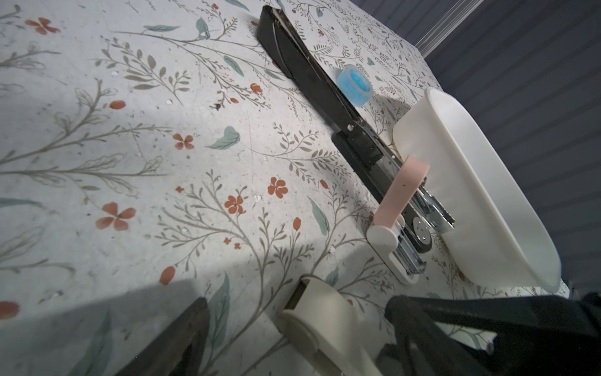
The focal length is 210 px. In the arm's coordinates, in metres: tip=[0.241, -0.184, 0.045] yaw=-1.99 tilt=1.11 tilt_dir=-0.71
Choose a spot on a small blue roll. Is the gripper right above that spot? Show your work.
Small blue roll: pixel (353, 84)
Spot straight below the gripper: (277, 313)
Error right in the image ≈ 0.086 m
Error up in the image ≈ 0.237 m
Image right, in the arm's axes = (cos(yaw), sin(yaw)) = (cos(-1.99), sin(-1.99)) = (-0.407, -0.913)
Image up, in the arm's axes = (-sin(yaw), cos(yaw)) = (0.913, -0.407)
Move = error right × image right + error up × image up = 0.086 × (-0.407, -0.913) + 0.237 × (0.913, -0.407) = (0.181, -0.175) m
Goal = tip + move = (0.241, -0.184) + (0.181, -0.175) = (0.422, -0.359) m
Length of the move = √(0.181² + (-0.175)²) = 0.252 m
Lined up (within 0.02 m)? 0.252 ≥ 0.02, so no
